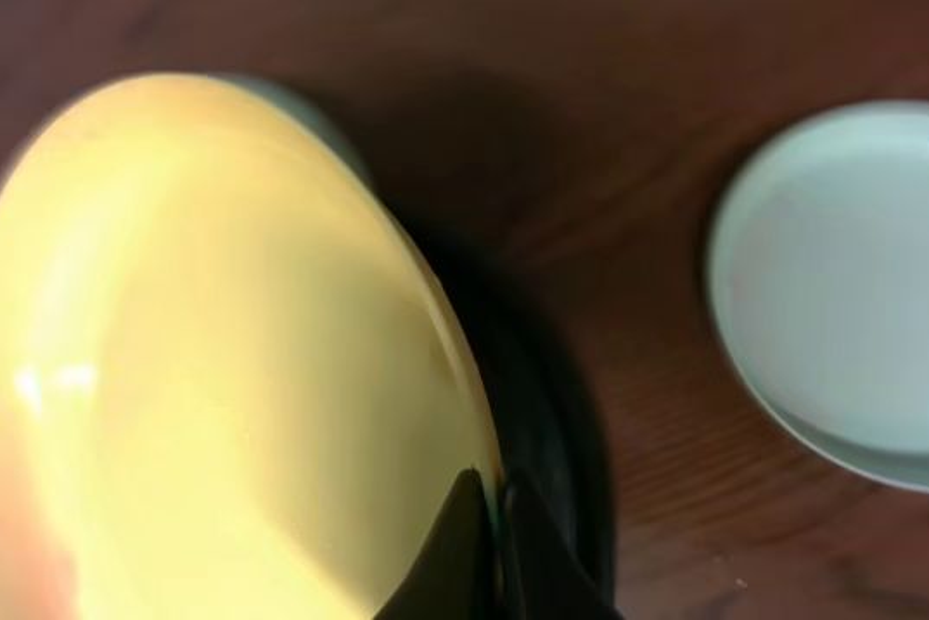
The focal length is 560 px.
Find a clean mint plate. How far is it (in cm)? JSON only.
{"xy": [883, 293], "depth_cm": 28.0}
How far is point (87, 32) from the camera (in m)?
0.381
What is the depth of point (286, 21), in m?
0.366
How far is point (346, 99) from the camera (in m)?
0.346
